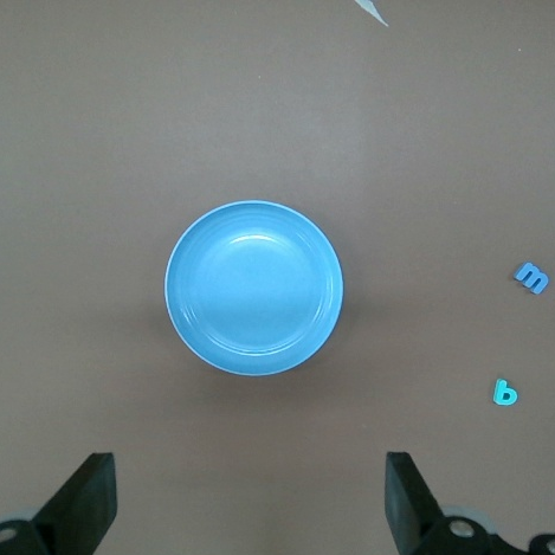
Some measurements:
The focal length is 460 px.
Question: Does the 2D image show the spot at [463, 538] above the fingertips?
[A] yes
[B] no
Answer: [B] no

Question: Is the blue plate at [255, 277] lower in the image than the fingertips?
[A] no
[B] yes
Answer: [A] no

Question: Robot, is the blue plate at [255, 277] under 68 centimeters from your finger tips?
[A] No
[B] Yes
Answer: [B] Yes

